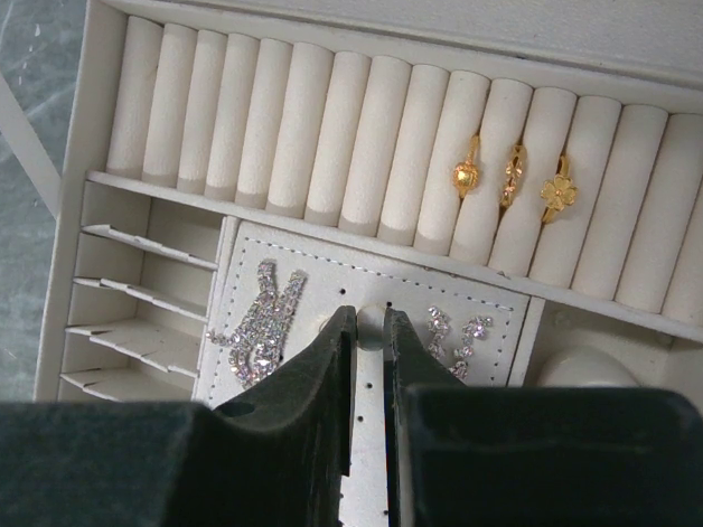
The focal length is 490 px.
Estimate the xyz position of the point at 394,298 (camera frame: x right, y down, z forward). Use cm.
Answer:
(1.4, 1.1, 15.9)

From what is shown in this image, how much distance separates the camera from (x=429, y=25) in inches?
5.60

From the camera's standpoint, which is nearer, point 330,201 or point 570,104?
point 570,104

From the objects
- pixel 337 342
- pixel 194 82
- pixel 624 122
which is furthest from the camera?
pixel 194 82

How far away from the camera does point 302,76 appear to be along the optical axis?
0.17 m

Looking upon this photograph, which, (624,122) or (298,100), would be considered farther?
(298,100)

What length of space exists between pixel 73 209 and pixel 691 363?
221 mm

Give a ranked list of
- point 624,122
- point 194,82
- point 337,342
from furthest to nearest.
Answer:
point 194,82 → point 624,122 → point 337,342

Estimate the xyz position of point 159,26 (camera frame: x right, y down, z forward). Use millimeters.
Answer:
(-71, -88, 185)

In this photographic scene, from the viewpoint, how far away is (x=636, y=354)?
166 millimetres

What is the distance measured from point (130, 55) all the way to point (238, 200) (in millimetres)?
68

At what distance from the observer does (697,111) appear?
0.13 m

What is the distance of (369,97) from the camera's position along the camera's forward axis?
0.16 metres

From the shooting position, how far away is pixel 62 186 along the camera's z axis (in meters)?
0.18

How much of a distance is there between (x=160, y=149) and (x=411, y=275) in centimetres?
10.7

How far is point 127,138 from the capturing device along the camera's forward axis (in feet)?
0.63

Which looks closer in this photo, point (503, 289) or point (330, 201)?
point (503, 289)

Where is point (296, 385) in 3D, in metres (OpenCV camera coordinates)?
(-0.010, 0.022, 0.091)

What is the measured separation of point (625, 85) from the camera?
0.424ft

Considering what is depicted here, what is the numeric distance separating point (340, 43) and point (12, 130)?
10.8cm

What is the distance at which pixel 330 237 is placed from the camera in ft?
0.53

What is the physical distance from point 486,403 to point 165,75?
189mm

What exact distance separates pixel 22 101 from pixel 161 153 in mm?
172
